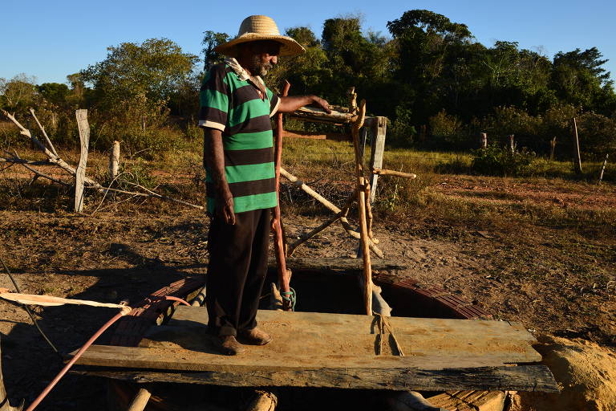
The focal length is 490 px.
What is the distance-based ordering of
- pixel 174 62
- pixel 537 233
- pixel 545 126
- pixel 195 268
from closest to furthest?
pixel 195 268, pixel 537 233, pixel 545 126, pixel 174 62

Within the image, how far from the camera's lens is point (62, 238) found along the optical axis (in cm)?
563

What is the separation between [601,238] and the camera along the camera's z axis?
20.2ft

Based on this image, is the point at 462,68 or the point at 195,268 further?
the point at 462,68

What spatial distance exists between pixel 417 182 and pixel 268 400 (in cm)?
653

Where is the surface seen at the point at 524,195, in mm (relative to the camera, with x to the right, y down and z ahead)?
(4036, -187, 9117)

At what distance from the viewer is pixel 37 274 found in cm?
447

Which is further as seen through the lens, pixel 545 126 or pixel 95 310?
pixel 545 126

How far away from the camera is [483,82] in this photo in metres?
20.8

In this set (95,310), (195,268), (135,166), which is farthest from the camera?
(135,166)

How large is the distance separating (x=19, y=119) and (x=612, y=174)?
14902 mm

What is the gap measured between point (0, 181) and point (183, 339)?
687 centimetres

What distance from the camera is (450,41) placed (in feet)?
84.5

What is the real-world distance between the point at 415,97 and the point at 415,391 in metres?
20.5

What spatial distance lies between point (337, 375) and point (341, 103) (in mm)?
20237

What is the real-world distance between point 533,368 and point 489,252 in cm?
368

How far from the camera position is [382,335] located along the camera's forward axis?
2.42m

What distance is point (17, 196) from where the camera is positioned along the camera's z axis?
7.14 meters

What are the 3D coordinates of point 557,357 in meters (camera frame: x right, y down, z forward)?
(1.38, 0.84, 2.71)

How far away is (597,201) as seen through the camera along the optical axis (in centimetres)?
869

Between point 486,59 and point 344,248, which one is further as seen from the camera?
point 486,59

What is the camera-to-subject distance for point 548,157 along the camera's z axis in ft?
45.1

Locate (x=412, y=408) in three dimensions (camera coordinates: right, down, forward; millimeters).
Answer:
(415, 806, 1936)
